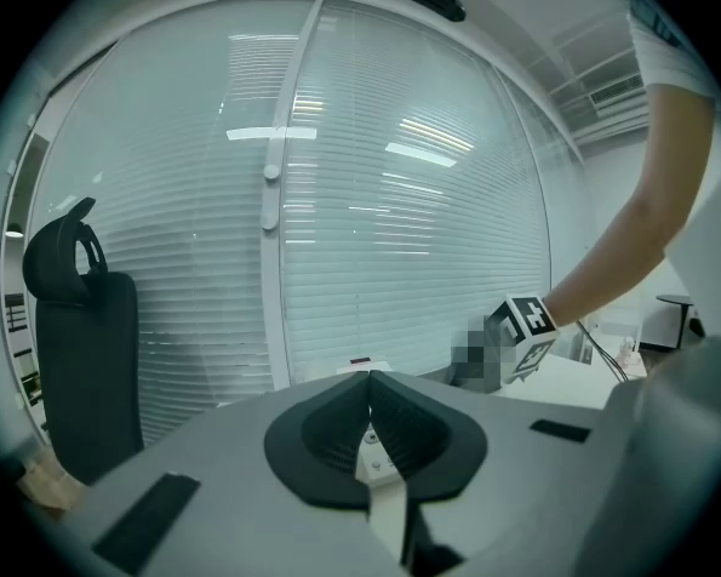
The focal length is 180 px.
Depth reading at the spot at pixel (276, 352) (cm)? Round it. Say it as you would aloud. Thirty-one centimetres
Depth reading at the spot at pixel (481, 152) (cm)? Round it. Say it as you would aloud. Forty-eight centimetres
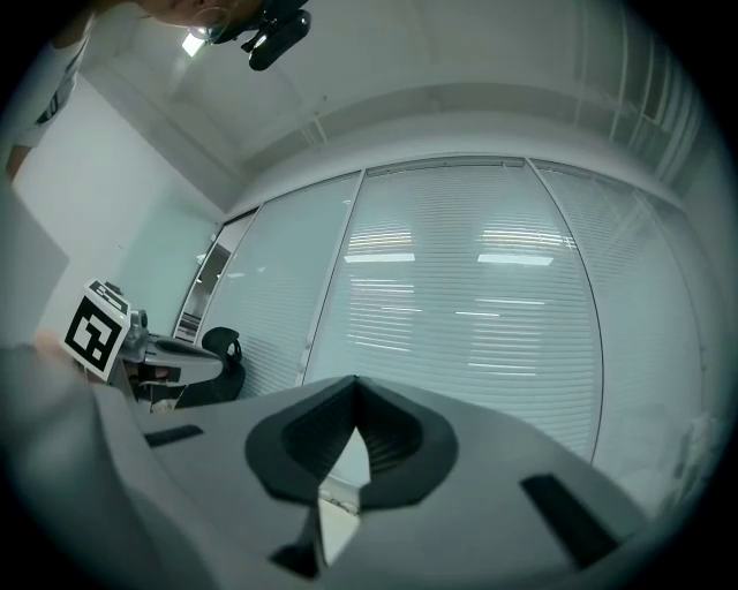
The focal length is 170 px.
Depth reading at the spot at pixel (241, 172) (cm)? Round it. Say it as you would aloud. Two hundred six centimetres
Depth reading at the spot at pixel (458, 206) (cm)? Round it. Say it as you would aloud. Seventy-five centimetres
